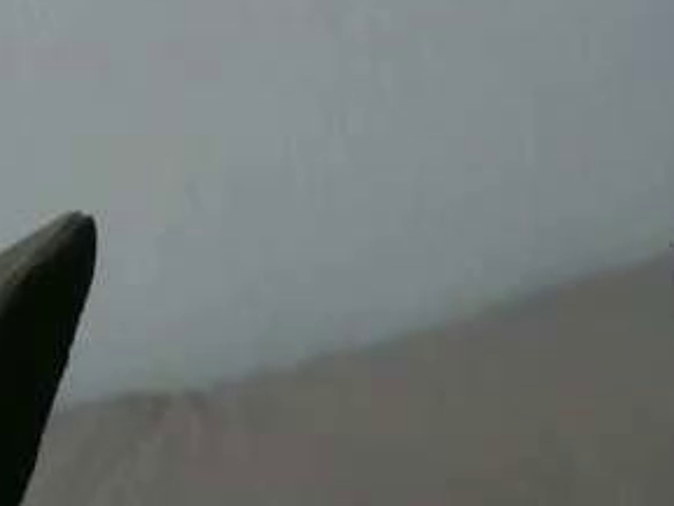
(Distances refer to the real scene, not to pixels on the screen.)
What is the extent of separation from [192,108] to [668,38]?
1.025ft

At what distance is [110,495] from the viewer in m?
0.488

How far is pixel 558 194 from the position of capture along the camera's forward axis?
53.1 cm

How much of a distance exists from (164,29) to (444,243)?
0.222 metres

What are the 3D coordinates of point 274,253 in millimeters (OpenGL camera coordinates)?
(-46, 0, -548)

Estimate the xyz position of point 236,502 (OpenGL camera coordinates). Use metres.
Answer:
(-0.060, -0.112, -0.453)

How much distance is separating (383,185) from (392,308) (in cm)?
7.6

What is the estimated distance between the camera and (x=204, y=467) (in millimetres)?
487

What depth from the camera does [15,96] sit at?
1.652ft

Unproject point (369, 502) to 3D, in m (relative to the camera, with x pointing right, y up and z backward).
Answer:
(0.018, -0.105, -0.424)

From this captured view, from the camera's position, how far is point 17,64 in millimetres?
495

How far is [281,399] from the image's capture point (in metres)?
0.523

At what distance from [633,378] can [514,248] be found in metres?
0.126

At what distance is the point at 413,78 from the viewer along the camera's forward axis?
50.0 centimetres

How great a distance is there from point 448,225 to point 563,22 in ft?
0.418

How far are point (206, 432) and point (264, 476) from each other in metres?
0.068

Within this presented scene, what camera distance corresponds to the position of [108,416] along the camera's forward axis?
562 mm

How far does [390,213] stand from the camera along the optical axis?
53.7 centimetres
